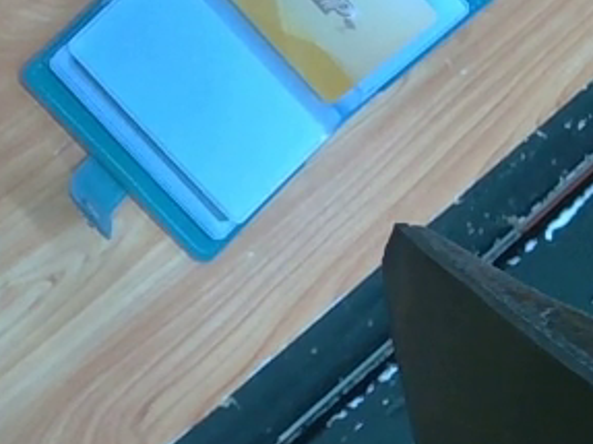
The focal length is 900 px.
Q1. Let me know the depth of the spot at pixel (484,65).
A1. The camera is separated from the spot at pixel (484,65) by 0.389 meters.

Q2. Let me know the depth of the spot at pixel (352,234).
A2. The camera is separated from the spot at pixel (352,234) by 0.374 meters.

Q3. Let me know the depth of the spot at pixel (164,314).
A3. The camera is separated from the spot at pixel (164,314) by 0.350 meters.

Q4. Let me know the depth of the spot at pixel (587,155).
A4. The camera is separated from the spot at pixel (587,155) by 0.425 meters.

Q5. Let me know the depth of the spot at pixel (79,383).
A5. The camera is separated from the spot at pixel (79,383) by 0.340 meters.

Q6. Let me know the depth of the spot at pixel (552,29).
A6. The camera is separated from the spot at pixel (552,29) by 0.399 meters.

